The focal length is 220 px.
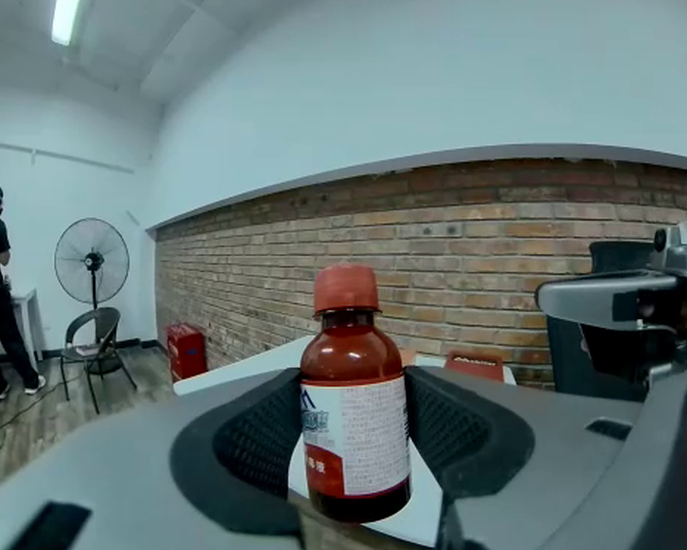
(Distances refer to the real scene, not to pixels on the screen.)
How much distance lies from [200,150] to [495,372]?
6.730 feet

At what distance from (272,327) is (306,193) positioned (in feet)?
2.287

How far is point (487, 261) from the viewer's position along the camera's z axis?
63.7 centimetres

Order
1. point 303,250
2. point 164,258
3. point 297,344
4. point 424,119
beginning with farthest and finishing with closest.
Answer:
point 164,258, point 303,250, point 297,344, point 424,119

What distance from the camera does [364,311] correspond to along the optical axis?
94mm

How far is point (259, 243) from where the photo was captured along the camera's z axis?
1.168 metres

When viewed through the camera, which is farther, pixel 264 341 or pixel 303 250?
pixel 264 341

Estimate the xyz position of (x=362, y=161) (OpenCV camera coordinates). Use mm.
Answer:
(64, -388, 697)

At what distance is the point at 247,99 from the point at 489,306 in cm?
162.4

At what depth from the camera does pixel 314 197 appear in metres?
0.976

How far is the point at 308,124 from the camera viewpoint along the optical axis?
0.816m

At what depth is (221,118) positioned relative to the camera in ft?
3.958

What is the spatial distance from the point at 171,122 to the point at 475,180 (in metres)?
3.072

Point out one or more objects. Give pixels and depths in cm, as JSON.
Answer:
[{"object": "small brown bottle", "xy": [353, 402], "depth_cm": 7.3}]

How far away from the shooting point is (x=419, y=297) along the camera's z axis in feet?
2.467

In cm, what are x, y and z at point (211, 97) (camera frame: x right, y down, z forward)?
(-109.1, -142.5, 134.1)

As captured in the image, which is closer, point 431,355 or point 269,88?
point 431,355

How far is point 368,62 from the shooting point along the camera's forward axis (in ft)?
2.190
